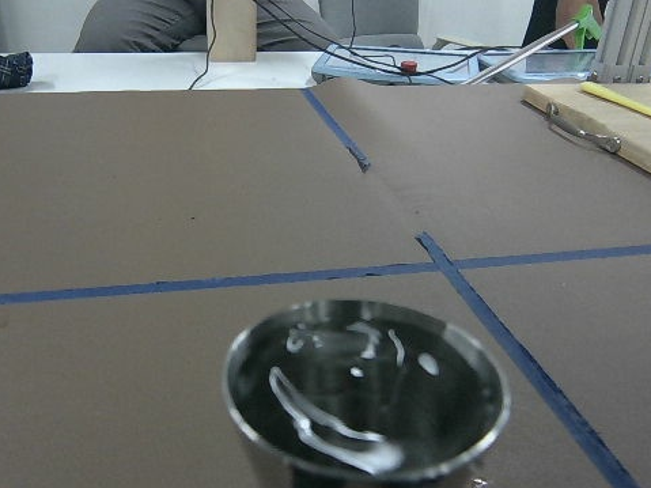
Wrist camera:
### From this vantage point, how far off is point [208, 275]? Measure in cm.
35.8 cm

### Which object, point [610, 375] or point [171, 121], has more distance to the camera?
point [171, 121]

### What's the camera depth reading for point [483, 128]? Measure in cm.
62.1 cm

